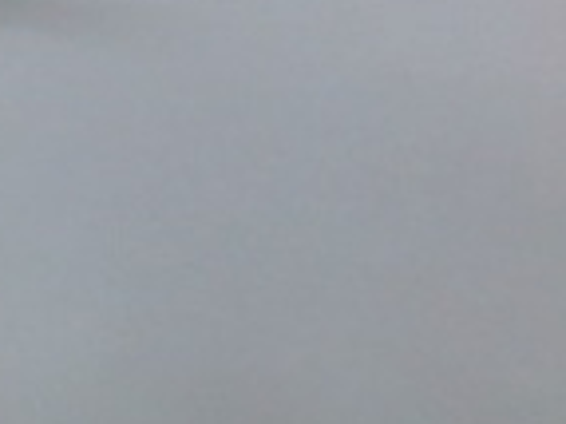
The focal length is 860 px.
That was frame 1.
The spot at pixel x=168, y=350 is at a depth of 21.8 cm.
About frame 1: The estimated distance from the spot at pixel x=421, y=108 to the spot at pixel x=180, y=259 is 11.4 cm.
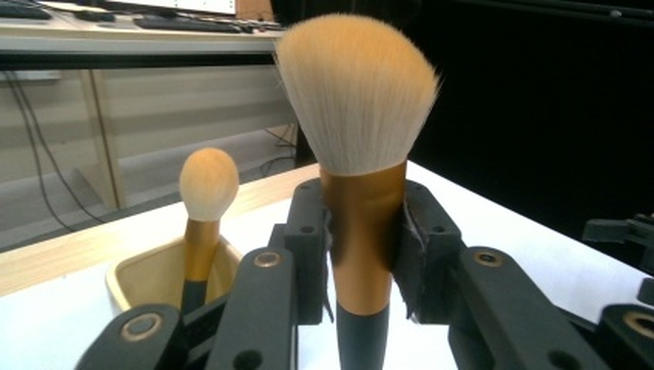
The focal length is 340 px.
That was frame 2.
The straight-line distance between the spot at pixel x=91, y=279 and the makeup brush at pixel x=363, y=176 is 37.4 cm.
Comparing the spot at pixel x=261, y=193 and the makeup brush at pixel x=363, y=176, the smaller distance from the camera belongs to the makeup brush at pixel x=363, y=176.
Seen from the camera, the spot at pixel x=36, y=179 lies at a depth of 119.9 cm.
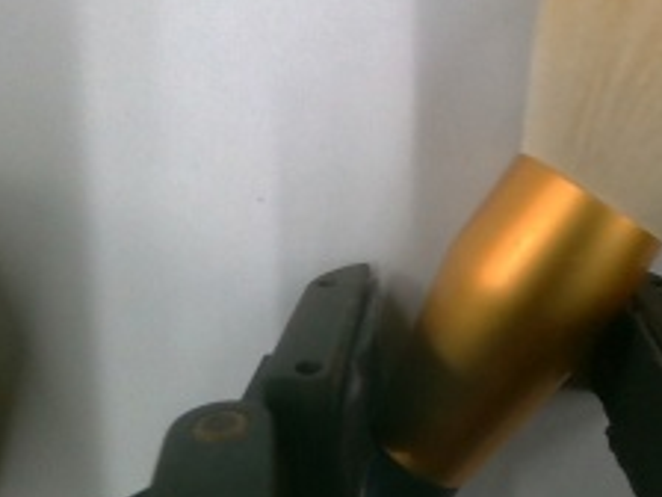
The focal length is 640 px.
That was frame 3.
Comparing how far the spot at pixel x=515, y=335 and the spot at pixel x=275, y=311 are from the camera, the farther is the spot at pixel x=275, y=311.
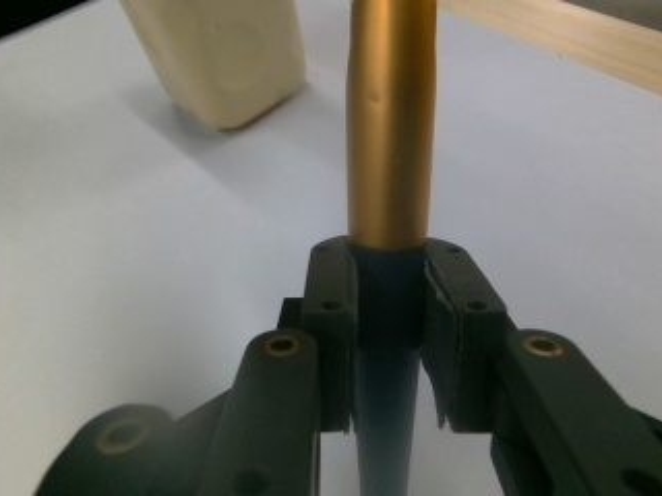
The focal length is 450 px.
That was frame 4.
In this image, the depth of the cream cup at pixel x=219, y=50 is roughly 24.5 cm.
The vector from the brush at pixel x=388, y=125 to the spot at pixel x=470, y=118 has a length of 22.1 cm.
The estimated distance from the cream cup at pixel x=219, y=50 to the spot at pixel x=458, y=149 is 14.2 cm.
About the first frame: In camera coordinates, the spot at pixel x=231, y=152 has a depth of 29.1 cm.
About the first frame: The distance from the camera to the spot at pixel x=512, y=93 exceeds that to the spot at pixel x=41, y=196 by 6.1 cm.
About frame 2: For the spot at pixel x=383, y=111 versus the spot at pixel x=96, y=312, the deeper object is the spot at pixel x=96, y=312.
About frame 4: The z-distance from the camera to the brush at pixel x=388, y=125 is 6.7 cm.
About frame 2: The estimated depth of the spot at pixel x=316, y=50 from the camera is 7.0 cm.
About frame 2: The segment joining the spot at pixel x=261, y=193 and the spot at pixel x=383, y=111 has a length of 50.1 cm.
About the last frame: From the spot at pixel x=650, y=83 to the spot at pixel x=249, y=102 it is 26.4 cm.
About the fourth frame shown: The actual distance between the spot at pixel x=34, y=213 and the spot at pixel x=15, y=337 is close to 8.5 cm.
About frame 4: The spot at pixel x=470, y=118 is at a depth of 26.7 cm.
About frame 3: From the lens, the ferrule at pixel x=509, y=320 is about 7.3 cm away.
